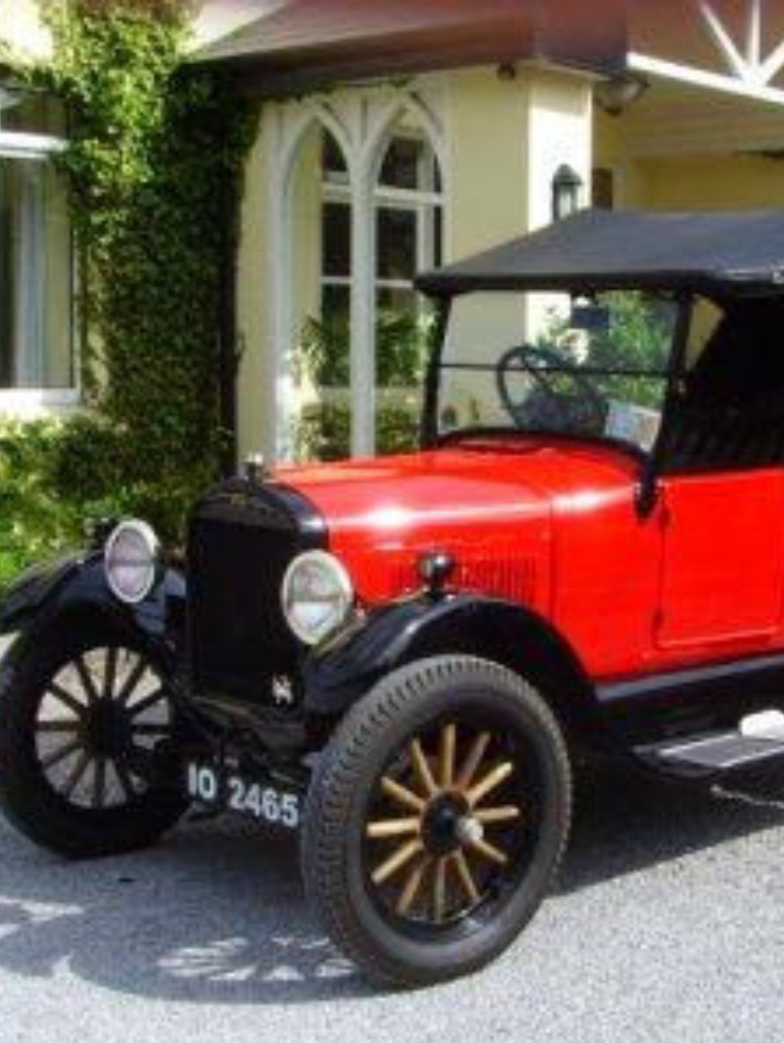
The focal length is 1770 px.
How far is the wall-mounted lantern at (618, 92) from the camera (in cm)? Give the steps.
Edges: (602, 110), (644, 77)
Physical size: about 28.8 cm
Apparent size = sqrt((644 - 602)^2 + (110 - 77)^2) = 53 px
Distance from the camera = focal length * physical size / apparent size = 1770 * 28.8 / 53 = 961.8 cm
